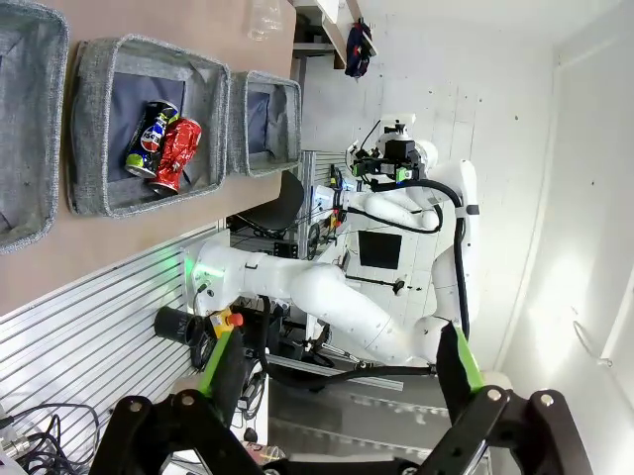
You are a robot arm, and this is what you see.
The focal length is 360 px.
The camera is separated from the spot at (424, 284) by 11.6 ft.
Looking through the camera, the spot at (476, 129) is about 10.2 ft away.
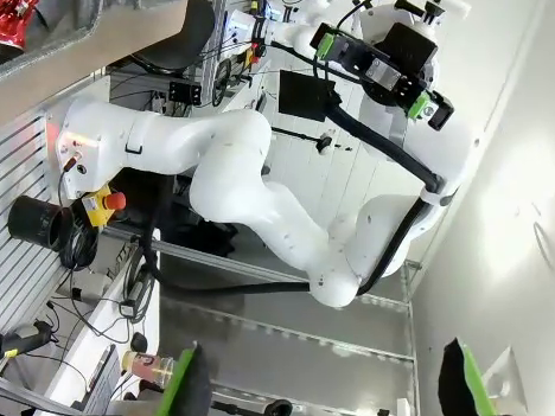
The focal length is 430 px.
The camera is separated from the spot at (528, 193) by 8.1 ft.
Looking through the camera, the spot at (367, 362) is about 10.9 ft away.
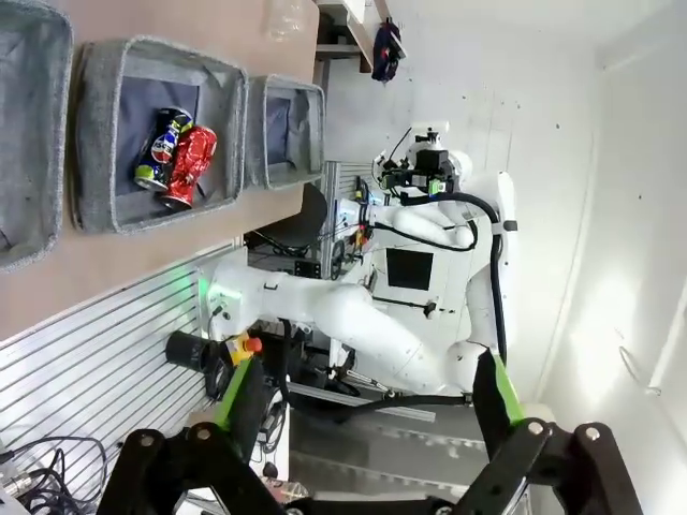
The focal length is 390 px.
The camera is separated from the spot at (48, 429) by 1.5 ft.
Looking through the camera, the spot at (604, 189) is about 8.9 ft away.
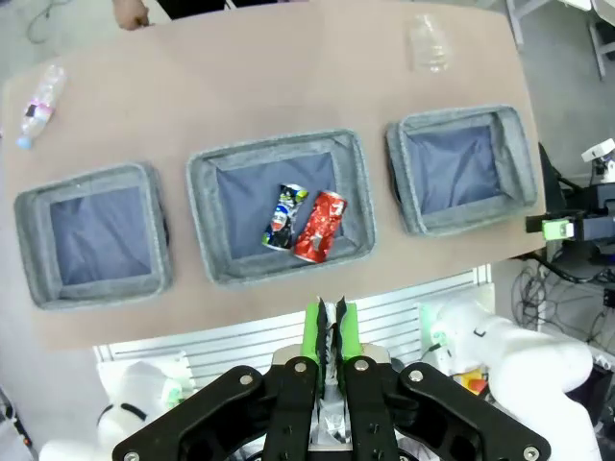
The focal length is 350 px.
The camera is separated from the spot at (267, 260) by 2.0 ft.
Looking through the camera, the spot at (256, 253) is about 2.0 ft away.
